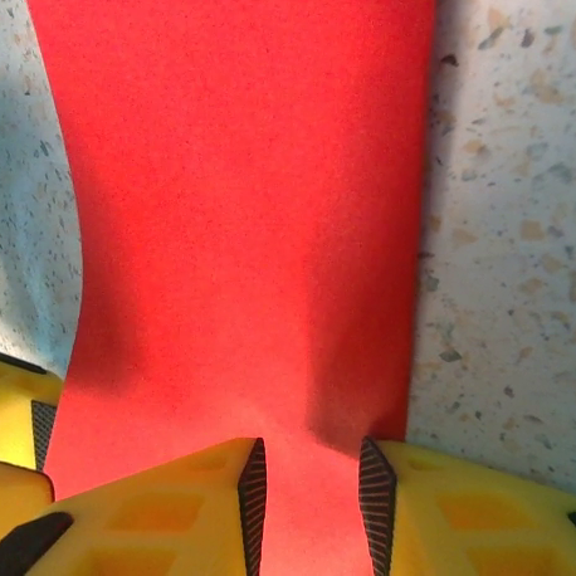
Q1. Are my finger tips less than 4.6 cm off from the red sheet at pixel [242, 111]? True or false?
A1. false

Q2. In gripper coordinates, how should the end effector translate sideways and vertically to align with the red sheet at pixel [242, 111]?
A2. 1.4 cm to the left, 6.0 cm up

